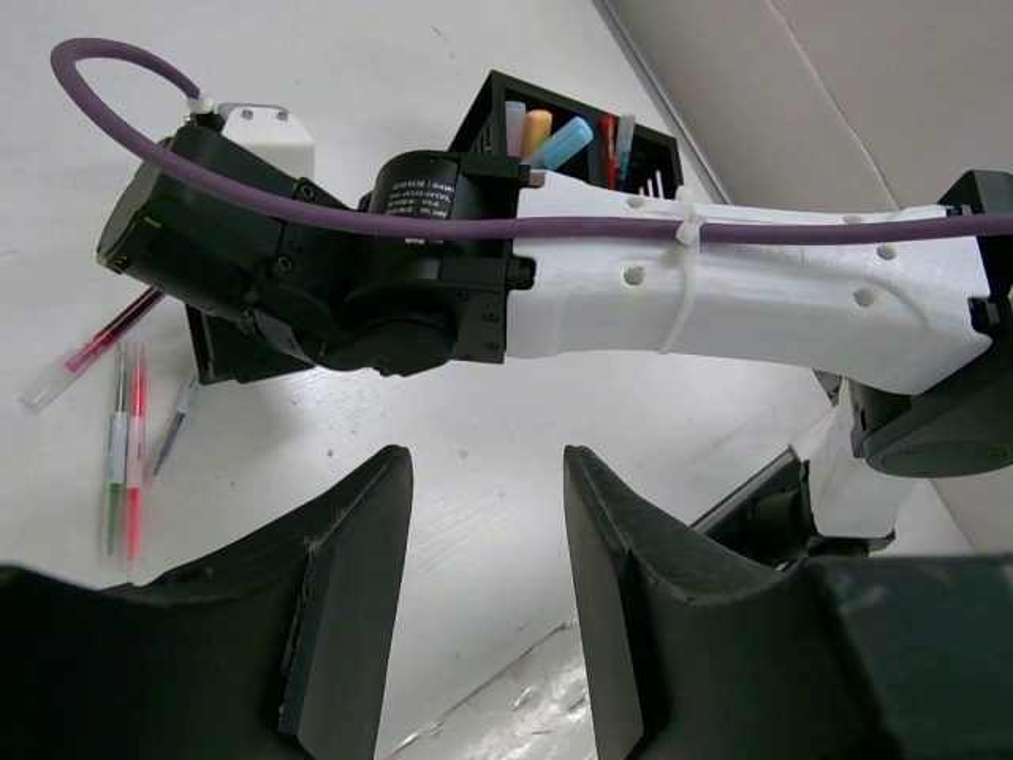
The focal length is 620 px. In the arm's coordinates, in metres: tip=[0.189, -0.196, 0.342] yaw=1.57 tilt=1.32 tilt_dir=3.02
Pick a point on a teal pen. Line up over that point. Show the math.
Teal pen: pixel (117, 426)
Going straight down, the gripper lands at: (299, 585)
Error right in the image: about -0.129 m
Error up in the image: about 0.094 m
Image right, in the arm's axes = (cos(yaw), sin(yaw)) = (cos(1.57), sin(1.57)) = (0.001, 1.000)
Image up, in the arm's axes = (-sin(yaw), cos(yaw)) = (-1.000, 0.001)
Move = error right * image right + error up * image up = -0.129 * (0.001, 1.000) + 0.094 * (-1.000, 0.001) = (-0.094, -0.129) m
Target = tip + move = (0.189, -0.196) + (-0.094, -0.129) = (0.095, -0.325) m
Length of the move = sqrt((-0.094)^2 + (-0.129)^2) = 0.160 m
Lined up already (within 0.02 m)? 0.160 >= 0.02, so no
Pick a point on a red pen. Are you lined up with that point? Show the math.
Red pen: pixel (138, 363)
Going straight down, the gripper lands at: (299, 585)
Error right in the image: about -0.127 m
Error up in the image: about 0.142 m
Image right, in the arm's axes = (cos(yaw), sin(yaw)) = (cos(1.57), sin(1.57)) = (0.001, 1.000)
Image up, in the arm's axes = (-sin(yaw), cos(yaw)) = (-1.000, 0.001)
Move = error right * image right + error up * image up = -0.127 * (0.001, 1.000) + 0.142 * (-1.000, 0.001) = (-0.142, -0.127) m
Target = tip + move = (0.189, -0.196) + (-0.142, -0.127) = (0.047, -0.323) m
Length of the move = sqrt((-0.142)^2 + (-0.127)^2) = 0.191 m
Lined up (within 0.02 m)? 0.191 >= 0.02, so no
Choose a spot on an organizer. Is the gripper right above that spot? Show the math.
Organizer: pixel (483, 130)
Going straight down, the gripper lands at: (299, 585)
Error right in the image: about 0.090 m
Error up in the image: about 0.359 m
Image right, in the arm's axes = (cos(yaw), sin(yaw)) = (cos(1.57), sin(1.57)) = (0.001, 1.000)
Image up, in the arm's axes = (-sin(yaw), cos(yaw)) = (-1.000, 0.001)
Move = error right * image right + error up * image up = 0.090 * (0.001, 1.000) + 0.359 * (-1.000, 0.001) = (-0.359, 0.090) m
Target = tip + move = (0.189, -0.196) + (-0.359, 0.090) = (-0.170, -0.106) m
Length of the move = sqrt((-0.359)^2 + 0.090^2) = 0.370 m
Lined up (within 0.02 m)? 0.370 >= 0.02, so no
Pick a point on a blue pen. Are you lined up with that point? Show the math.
Blue pen: pixel (575, 135)
Going straight down, the gripper lands at: (299, 585)
Error right in the image: about 0.150 m
Error up in the image: about 0.336 m
Image right, in the arm's axes = (cos(yaw), sin(yaw)) = (cos(1.57), sin(1.57)) = (0.001, 1.000)
Image up, in the arm's axes = (-sin(yaw), cos(yaw)) = (-1.000, 0.001)
Move = error right * image right + error up * image up = 0.150 * (0.001, 1.000) + 0.336 * (-1.000, 0.001) = (-0.336, 0.150) m
Target = tip + move = (0.189, -0.196) + (-0.336, 0.150) = (-0.147, -0.046) m
Length of the move = sqrt((-0.336)^2 + 0.150^2) = 0.368 m
Lined up (within 0.02 m)? 0.368 >= 0.02, so no
